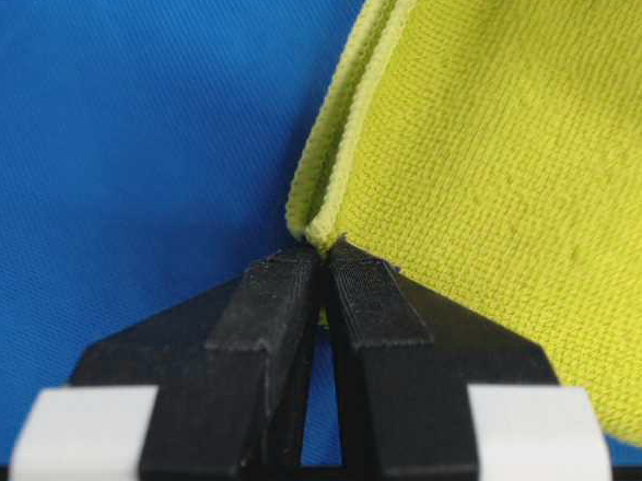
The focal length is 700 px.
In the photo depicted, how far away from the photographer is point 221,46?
0.169 meters

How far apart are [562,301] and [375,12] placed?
0.079 metres

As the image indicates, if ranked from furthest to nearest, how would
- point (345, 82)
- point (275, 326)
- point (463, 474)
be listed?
point (345, 82) > point (275, 326) > point (463, 474)

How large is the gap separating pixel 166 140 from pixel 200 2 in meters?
0.035

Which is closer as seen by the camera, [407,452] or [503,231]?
[407,452]

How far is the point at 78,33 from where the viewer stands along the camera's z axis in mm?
171

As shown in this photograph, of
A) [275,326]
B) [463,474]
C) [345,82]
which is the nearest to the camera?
[463,474]

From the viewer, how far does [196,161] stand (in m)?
0.168

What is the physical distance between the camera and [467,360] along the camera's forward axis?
0.296 ft

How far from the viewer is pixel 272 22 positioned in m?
0.170

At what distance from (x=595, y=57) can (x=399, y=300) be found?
0.088 m

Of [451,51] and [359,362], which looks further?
[451,51]

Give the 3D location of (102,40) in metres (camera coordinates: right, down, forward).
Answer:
(-0.054, -0.049, 0.170)

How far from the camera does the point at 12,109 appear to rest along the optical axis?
169 mm

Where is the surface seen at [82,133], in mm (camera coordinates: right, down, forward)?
(-58, -26, 168)

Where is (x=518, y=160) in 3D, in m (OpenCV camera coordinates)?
(0.047, -0.019, 0.164)

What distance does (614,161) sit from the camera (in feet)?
0.538

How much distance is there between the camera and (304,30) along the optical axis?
16.9 cm

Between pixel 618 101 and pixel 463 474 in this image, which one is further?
pixel 618 101

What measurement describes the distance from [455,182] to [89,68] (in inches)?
3.67

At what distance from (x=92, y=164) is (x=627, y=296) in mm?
130

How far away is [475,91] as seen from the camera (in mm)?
164

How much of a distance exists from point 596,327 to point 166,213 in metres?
0.103
